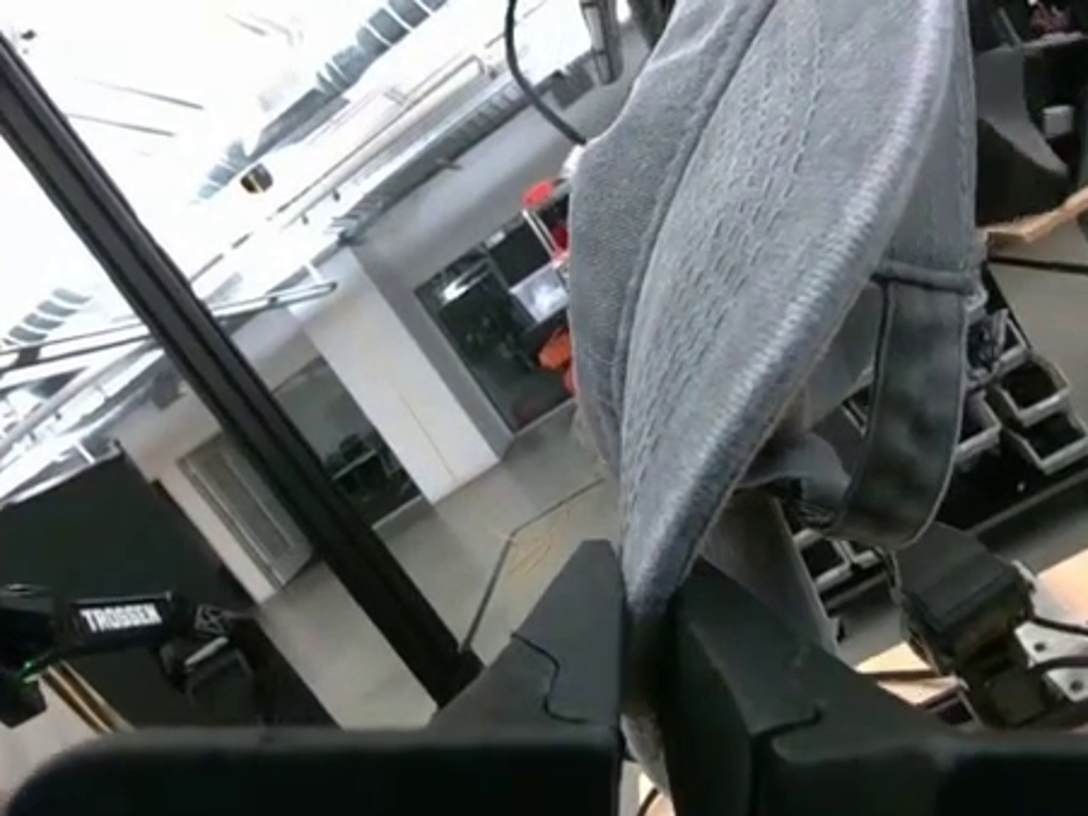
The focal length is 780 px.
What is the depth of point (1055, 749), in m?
0.033
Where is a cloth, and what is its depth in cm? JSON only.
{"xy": [778, 252], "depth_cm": 8.9}
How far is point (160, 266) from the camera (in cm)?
55.4
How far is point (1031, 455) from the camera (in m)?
2.088
